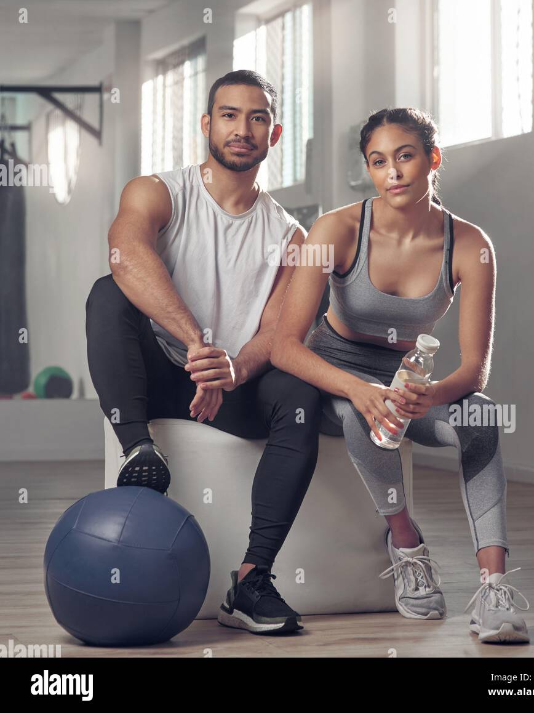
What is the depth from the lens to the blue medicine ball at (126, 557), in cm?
200.0
